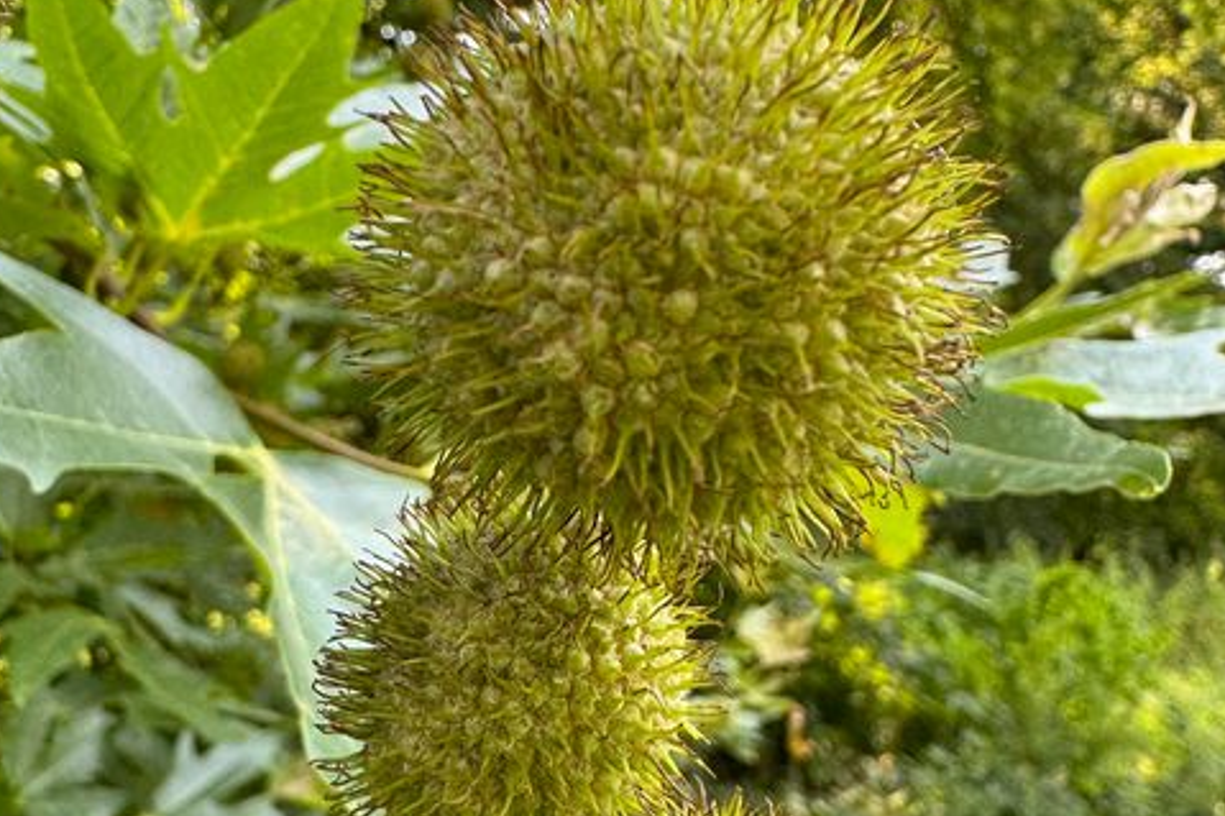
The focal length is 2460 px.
- the large green seed ball @ <678, 251> depth: 124 mm
